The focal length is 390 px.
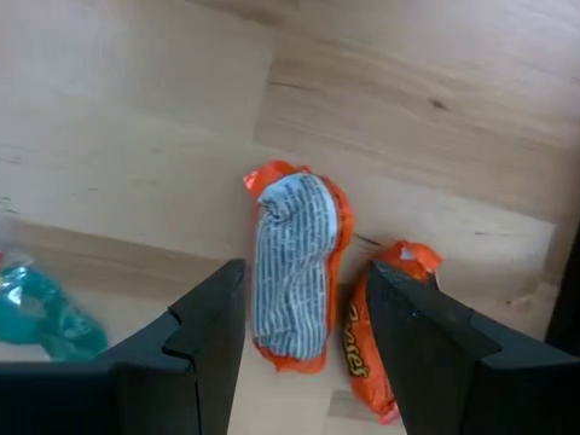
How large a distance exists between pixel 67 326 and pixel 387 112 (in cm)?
13.6

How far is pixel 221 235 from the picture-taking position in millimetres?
141

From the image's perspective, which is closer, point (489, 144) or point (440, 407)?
point (440, 407)

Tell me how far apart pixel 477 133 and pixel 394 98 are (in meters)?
0.039

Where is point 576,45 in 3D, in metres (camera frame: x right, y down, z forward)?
(0.119, -0.071, 0.164)

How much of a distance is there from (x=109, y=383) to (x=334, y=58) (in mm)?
134

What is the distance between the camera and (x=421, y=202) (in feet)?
0.517

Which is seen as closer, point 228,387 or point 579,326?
point 228,387

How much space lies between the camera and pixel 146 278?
0.137 meters

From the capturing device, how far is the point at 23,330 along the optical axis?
124mm

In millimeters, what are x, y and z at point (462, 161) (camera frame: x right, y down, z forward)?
(69, -23, 159)

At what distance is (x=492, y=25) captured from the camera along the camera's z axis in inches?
6.09

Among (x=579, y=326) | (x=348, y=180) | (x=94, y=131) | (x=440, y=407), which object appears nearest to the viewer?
(x=440, y=407)

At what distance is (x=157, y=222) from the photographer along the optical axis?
136mm

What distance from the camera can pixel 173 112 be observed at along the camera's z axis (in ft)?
0.433

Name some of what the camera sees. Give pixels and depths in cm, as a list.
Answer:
- teal-wrapped sweet [47, 311]: 12.6 cm
- orange packet [300, 284]: 13.1 cm

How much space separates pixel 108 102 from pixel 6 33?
35 millimetres

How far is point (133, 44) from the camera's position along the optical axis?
0.415 ft
